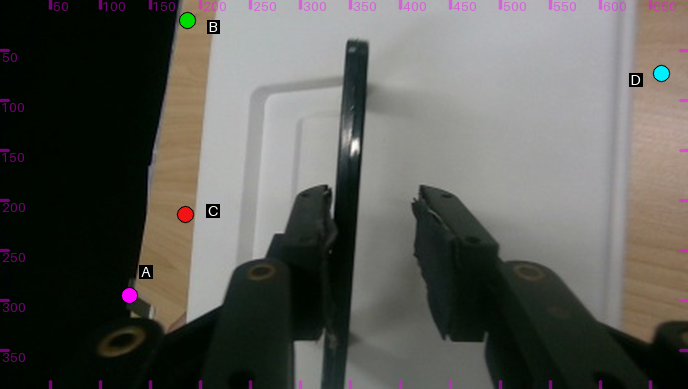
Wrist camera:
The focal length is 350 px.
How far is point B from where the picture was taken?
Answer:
41.5 cm
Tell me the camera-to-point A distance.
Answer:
44.5 cm
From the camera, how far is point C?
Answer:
40.1 cm
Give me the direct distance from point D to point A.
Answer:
55.6 cm
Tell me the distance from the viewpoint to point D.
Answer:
20.8 cm
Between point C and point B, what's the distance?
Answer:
23.0 cm
